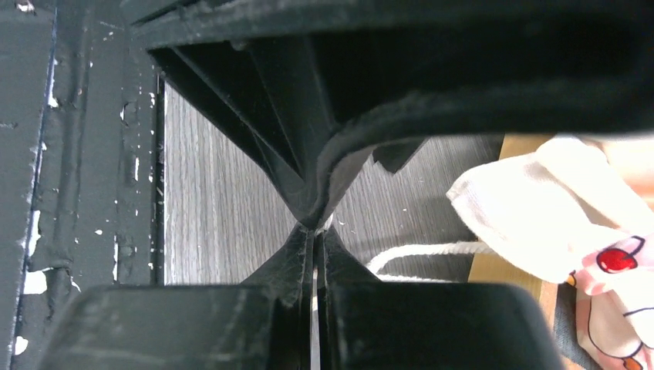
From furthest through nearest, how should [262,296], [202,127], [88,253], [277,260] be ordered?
[202,127] > [88,253] > [277,260] > [262,296]

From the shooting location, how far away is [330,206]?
0.321 feet

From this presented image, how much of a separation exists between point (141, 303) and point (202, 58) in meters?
0.057

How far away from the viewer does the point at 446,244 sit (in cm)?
24.7

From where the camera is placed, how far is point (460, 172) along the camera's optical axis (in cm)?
29.6

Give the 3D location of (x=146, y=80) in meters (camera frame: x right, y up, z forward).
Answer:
(-0.122, 0.076, 0.230)

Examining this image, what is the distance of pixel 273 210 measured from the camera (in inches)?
8.94

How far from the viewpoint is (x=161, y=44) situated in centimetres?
7.1

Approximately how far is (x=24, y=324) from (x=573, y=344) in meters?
0.275

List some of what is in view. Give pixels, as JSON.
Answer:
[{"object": "cord", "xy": [432, 250]}]

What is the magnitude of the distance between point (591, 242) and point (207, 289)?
6.76 inches

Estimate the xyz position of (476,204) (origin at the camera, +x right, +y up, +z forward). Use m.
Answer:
(0.083, -0.008, 0.181)

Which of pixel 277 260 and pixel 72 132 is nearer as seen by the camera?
pixel 277 260

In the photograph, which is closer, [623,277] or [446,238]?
[623,277]

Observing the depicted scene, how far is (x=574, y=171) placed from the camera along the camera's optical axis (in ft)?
0.545

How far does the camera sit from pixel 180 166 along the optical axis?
0.712 ft

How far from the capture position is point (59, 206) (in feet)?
0.612

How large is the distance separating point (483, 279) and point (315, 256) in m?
0.128
